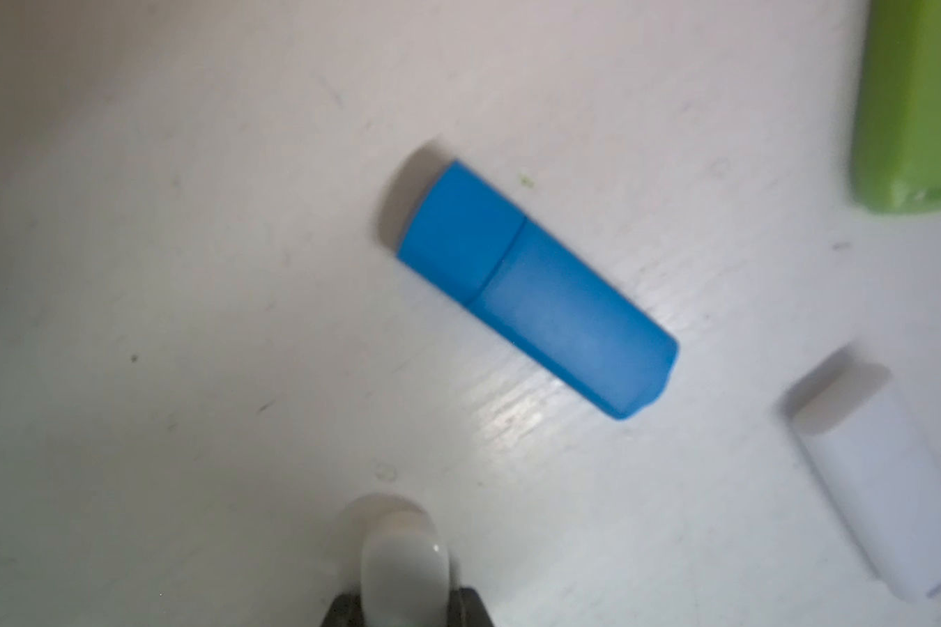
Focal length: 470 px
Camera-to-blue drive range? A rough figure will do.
0.07 meters
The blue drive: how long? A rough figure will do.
0.05 meters
